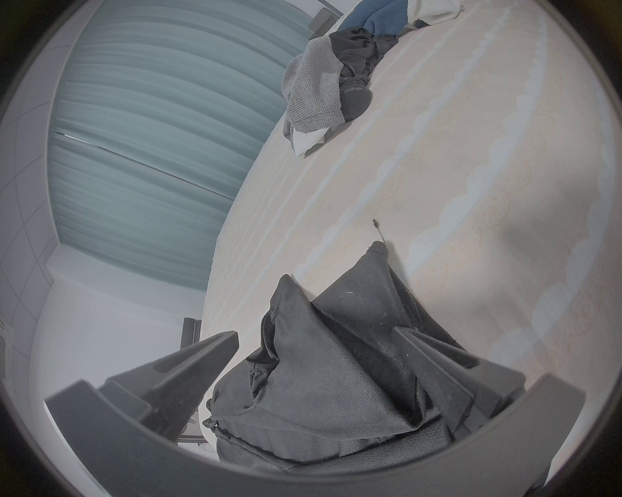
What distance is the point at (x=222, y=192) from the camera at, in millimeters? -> 1400 millimeters
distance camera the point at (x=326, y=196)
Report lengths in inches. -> 8.1 inches
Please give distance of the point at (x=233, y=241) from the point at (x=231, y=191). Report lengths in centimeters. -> 100.9 centimeters
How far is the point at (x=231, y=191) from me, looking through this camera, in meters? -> 1.420 meters
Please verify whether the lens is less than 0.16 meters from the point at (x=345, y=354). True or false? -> True
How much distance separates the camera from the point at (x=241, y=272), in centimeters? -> 40.0 centimeters
